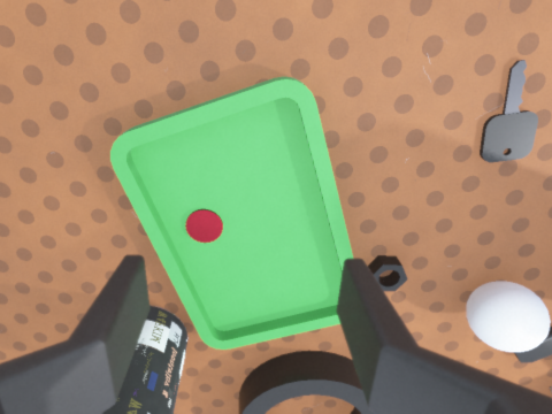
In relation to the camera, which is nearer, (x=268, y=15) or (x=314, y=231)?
(x=268, y=15)

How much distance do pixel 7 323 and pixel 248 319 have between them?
16.7cm

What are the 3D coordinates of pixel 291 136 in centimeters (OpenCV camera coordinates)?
(0.7, -3.6, 18.9)

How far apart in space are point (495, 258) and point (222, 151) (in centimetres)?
17.7

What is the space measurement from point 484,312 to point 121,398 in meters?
0.20

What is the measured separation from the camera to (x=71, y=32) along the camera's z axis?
162mm

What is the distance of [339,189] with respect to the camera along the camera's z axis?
0.21 m

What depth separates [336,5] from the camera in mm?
167

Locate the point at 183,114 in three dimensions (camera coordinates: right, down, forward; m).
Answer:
(-0.045, -0.044, 0.171)

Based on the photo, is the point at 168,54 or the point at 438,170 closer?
the point at 168,54

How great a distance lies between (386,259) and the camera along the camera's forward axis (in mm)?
225

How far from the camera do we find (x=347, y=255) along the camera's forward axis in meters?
0.21

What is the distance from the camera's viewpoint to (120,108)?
0.18 metres

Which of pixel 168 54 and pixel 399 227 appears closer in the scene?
pixel 168 54

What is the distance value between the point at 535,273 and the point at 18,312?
33.4 cm

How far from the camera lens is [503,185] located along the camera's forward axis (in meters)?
0.21

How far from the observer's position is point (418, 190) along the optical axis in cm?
21.1
